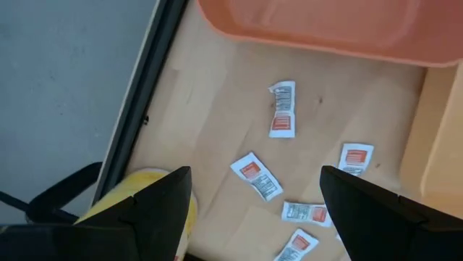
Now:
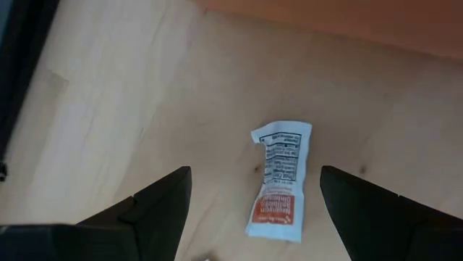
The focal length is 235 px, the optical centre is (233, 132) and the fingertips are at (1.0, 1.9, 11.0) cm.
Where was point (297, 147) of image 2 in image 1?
[290, 92]
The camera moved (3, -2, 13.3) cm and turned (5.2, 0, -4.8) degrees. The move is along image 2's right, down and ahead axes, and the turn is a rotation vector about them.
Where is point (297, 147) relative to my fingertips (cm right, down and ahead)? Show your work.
Match in image 1: (290, 92)
Lens distortion: small, but there's too little parallax to triangulate reliably
Estimated depth: about 10.7 cm
Right of the camera = (x - centre x) * depth / focal length = (297 - 233) * 10.7 / 235 = 2.9 cm
Down from the camera = (y - centre y) * depth / focal length = (147 - 132) * 10.7 / 235 = 0.7 cm
Offset = (right, down, depth) - fingertips = (2.9, 0.7, 10.7) - (1.0, 1.9, 11.0) = (1.9, -1.2, -0.3) cm
Between the fingers? maybe
